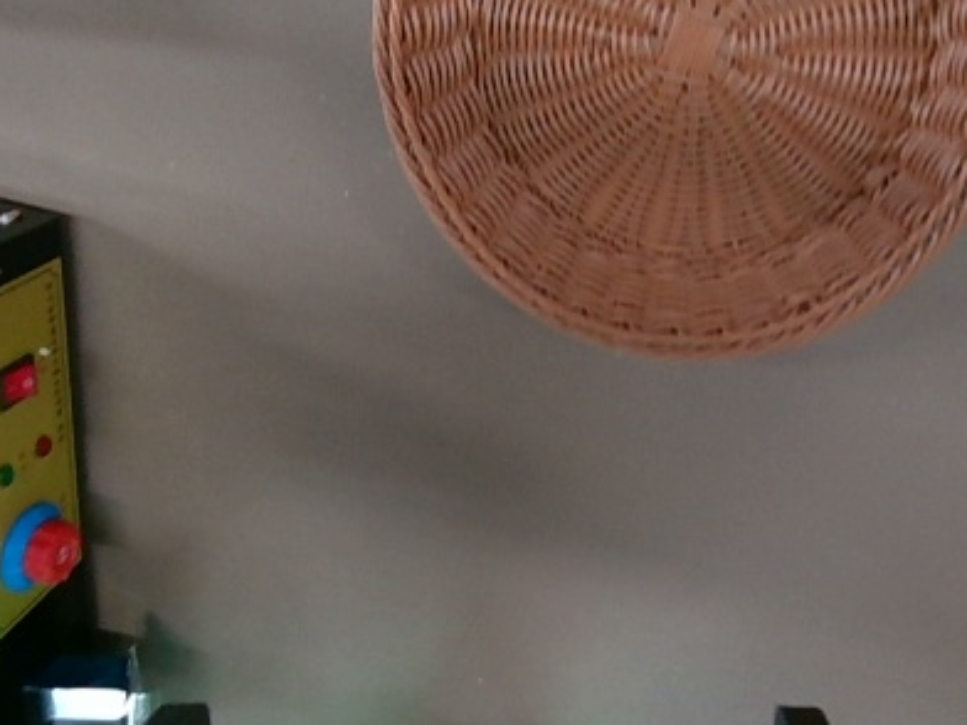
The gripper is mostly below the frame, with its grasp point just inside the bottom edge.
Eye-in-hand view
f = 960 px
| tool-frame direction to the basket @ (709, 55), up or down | up |
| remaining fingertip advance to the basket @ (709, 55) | 33.2 cm |
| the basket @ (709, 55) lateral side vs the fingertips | right |
